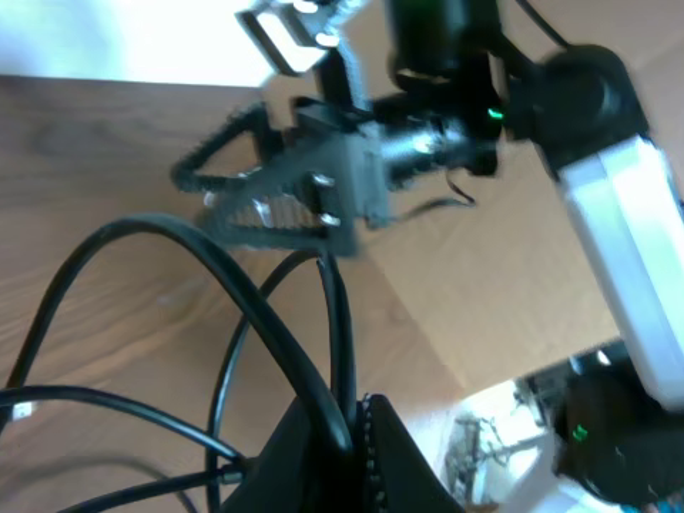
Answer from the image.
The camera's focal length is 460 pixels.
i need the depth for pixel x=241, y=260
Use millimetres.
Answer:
The camera sees pixel x=241, y=260 at a depth of 675 millimeters.
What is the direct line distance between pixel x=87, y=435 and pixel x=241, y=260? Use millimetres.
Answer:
The distance of pixel x=87, y=435 from pixel x=241, y=260 is about 322 millimeters.
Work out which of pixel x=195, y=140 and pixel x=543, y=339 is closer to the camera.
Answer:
In the comparison between pixel x=195, y=140 and pixel x=543, y=339, the closer to the camera is pixel x=195, y=140.
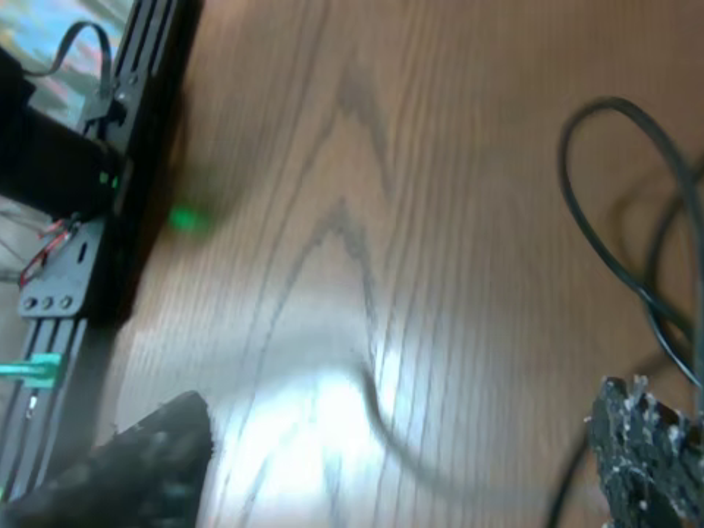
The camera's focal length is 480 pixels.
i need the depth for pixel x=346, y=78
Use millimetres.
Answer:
The camera sees pixel x=346, y=78 at a depth of 328 millimeters.
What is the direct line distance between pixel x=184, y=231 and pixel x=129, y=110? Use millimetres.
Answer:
The distance of pixel x=184, y=231 from pixel x=129, y=110 is about 110 millimeters.
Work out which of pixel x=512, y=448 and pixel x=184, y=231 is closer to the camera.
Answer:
In the comparison between pixel x=512, y=448 and pixel x=184, y=231, the closer to the camera is pixel x=512, y=448.
